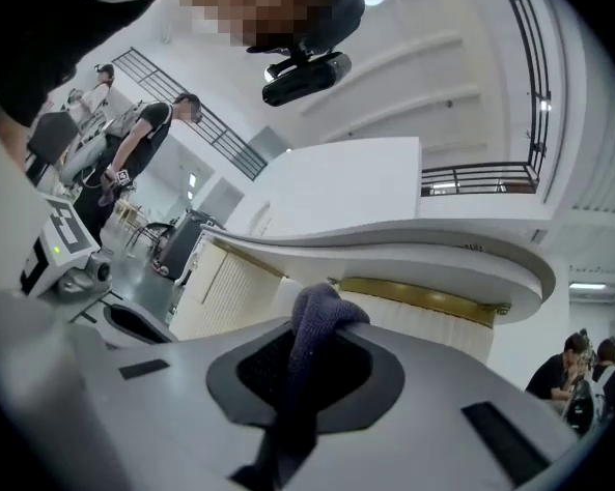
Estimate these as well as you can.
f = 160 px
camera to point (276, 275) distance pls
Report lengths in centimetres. 69.0 cm
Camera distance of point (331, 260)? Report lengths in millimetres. 189 mm
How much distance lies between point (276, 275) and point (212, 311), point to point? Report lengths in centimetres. 30.4 cm
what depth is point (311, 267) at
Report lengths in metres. 0.276 m
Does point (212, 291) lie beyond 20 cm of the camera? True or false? True
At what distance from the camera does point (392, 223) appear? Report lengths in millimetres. 108 mm
